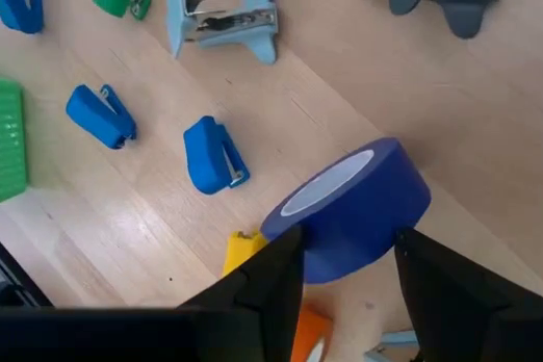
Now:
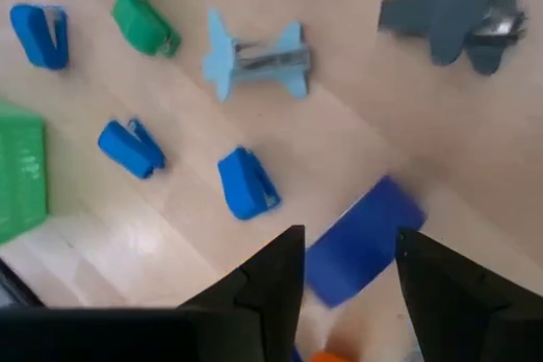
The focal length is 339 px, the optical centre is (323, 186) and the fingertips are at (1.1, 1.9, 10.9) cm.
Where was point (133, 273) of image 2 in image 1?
[109, 247]
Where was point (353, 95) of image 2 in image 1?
[324, 62]
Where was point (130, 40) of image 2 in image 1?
out of view
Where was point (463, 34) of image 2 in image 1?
out of view
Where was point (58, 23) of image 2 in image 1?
out of view
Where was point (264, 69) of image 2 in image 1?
[231, 30]
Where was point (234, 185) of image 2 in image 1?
[198, 157]
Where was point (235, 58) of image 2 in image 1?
[186, 10]
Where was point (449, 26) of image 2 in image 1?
out of view
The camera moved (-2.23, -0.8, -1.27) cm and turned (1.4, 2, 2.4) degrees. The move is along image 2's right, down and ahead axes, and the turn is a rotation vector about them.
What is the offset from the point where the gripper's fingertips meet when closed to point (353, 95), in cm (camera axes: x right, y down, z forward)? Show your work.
Same point in image 1: (324, 62)
Lens distortion: small
Without the rotation = (324, 62) rotated by (-1.4, -2, -2.4) degrees = (307, 72)
Shift in x = 307 - 353 = -46 px
Pixels from centre = 307 - 323 = -16 px
Depth = (focal length * move right - pixels from centre * move ahead) / shift = (339 * (-2.23) - (-16) * (-1.27)) / (-46) = (-755.97 - 20.32) / (-46) = -776.29 / (-46) = 16.9 cm
Right of the camera = (x - centre x) * depth / focal length = (353 - 323) * 16.9 / 339 = 1.5 cm
Down from the camera = (y - centre y) * depth / focal length = (95 - 186) * 16.9 / 339 = -4.5 cm
Offset = (right, down, depth) - fingertips = (1.5, -4.5, 16.9) - (1.1, 1.9, 10.9) = (0.4, -6.4, 6.0) cm
Would closing now pinch that exact spot? no
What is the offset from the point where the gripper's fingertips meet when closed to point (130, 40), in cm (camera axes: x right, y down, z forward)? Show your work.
Same point in image 1: out of view, so can't triangulate
Estimated depth ≈ 18.1 cm
Right of the camera = (x - centre x) * depth / focal length = (130 - 323) * 18.1 / 339 = -10.3 cm
Down from the camera = (y - centre y) * depth / focal length = (40 - 186) * 18.1 / 339 = -7.8 cm
Offset = (right, down, depth) - fingertips = (-10.3, -7.8, 18.1) - (1.1, 1.9, 10.9) = (-11.4, -9.7, 7.2) cm
Would closing now pinch that exact spot? no
